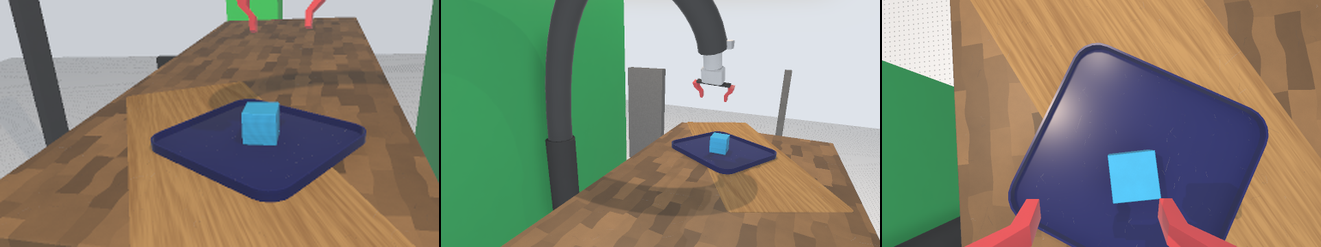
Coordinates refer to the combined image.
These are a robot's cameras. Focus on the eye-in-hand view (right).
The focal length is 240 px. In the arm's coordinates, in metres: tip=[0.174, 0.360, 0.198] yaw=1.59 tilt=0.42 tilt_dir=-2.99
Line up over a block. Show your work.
Block: at (1133, 176)
Spot straight below the gripper: (1107, 174)
Error right in the image ≈ 0.028 m
Error up in the image ≈ 0.003 m
Image right, in the arm's axes = (cos(yaw), sin(yaw)) = (cos(1.59), sin(1.59)) = (-0.019, 1.000)
Image up, in the arm's axes = (-sin(yaw), cos(yaw)) = (-1.000, -0.019)
Move = error right * image right + error up * image up = 0.028 * (-0.019, 1.000) + 0.003 * (-1.000, -0.019) = (-0.004, 0.028) m
Target = tip + move = (0.174, 0.360) + (-0.004, 0.028) = (0.170, 0.388) m
Distance to move = sqrt((-0.004)^2 + 0.028^2) = 0.028 m
Lined up already (within 0.02 m)? 0.028 >= 0.02, so no
